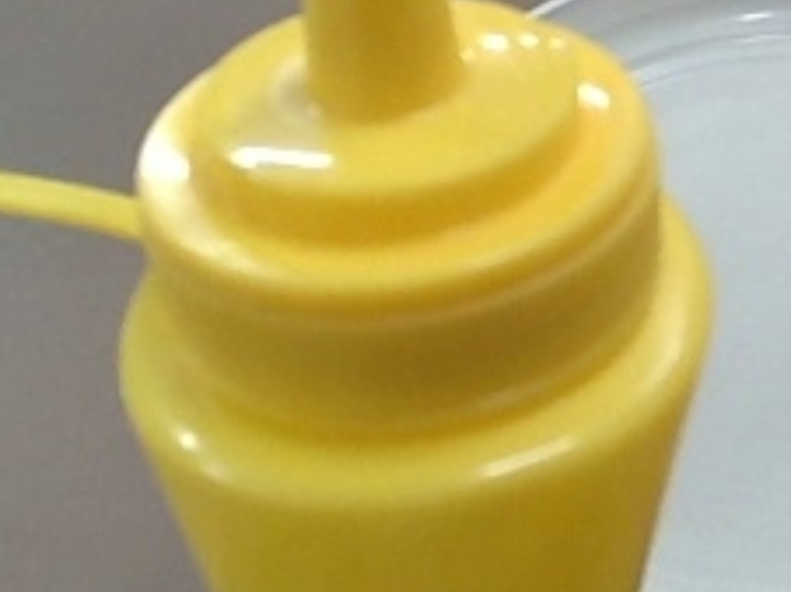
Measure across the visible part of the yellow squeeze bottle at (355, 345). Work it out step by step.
Actual span ≈ 3.6 cm
Opposite edges: (139, 298), (679, 417)
Span in the image = √((679 - 139)² + (417 - 298)²) = 553 px
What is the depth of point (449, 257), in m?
0.078
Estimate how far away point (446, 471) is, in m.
0.081
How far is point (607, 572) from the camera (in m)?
0.094
